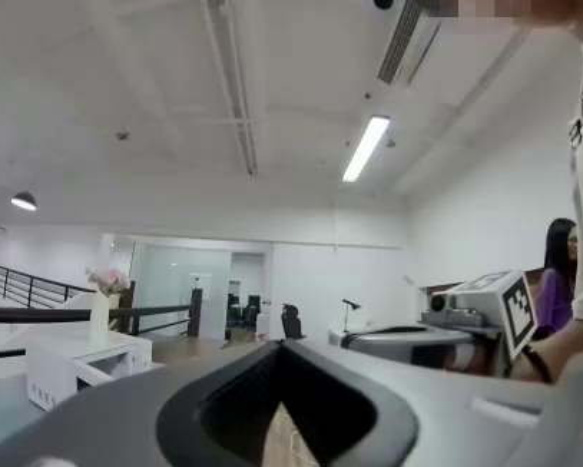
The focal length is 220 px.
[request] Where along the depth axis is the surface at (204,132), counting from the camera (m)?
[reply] 3.017 m.
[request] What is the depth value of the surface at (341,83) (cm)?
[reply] 213.3 cm.
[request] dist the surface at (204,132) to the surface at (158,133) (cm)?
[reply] 79.4 cm.
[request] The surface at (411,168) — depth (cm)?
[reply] 322.1 cm.
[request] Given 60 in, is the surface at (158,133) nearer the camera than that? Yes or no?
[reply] No.
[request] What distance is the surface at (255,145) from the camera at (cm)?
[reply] 308.7 cm.
